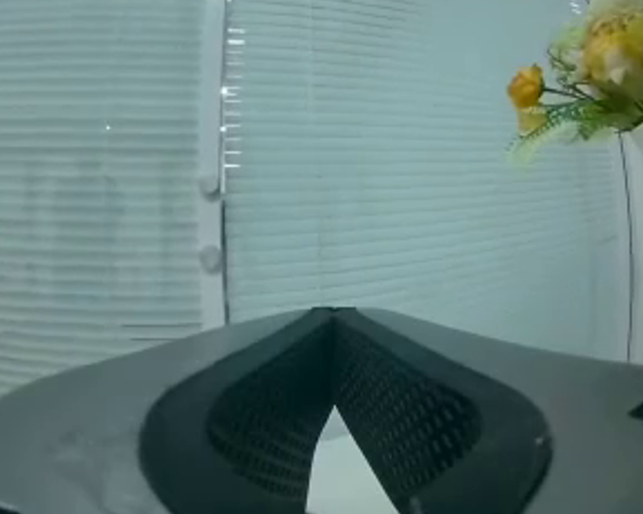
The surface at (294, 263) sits 20 in from the camera.
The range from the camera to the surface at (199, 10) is 15 in.
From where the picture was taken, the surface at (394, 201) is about 21 in away.
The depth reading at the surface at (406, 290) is 22 in.
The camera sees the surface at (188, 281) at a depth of 18 in.
